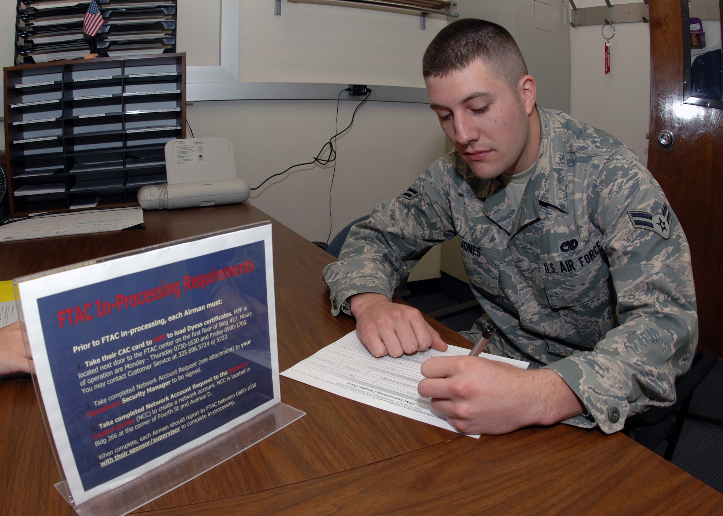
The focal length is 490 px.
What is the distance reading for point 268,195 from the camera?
2.34m

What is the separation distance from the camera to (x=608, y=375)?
597mm

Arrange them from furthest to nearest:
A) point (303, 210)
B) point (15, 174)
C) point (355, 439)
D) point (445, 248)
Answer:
point (445, 248)
point (303, 210)
point (15, 174)
point (355, 439)

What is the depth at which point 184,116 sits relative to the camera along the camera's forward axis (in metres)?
1.70

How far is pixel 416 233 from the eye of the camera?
1.15 metres

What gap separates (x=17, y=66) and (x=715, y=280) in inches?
106

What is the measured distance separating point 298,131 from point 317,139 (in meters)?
0.10

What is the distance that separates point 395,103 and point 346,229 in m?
1.26

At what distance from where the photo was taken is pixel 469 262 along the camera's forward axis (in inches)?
44.4

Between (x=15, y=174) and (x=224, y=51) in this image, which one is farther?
(x=224, y=51)

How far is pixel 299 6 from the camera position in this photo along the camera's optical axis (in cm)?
218

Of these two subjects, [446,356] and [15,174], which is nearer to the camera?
[446,356]

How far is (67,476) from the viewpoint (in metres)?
0.42

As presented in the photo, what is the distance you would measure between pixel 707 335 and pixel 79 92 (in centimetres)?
261

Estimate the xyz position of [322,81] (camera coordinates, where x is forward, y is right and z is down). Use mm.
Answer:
(2291, -185, -835)

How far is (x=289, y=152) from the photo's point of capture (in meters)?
2.33

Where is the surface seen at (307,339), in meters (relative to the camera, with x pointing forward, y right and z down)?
(0.78, -0.09, 0.13)

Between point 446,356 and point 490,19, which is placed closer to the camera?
point 446,356

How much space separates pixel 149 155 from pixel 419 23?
1517 millimetres

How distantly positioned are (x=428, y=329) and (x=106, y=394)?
0.44 m

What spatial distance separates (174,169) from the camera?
166 cm

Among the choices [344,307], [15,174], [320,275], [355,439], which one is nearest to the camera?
[355,439]

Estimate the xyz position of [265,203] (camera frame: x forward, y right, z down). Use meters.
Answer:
(2.35, -0.47, -0.27)
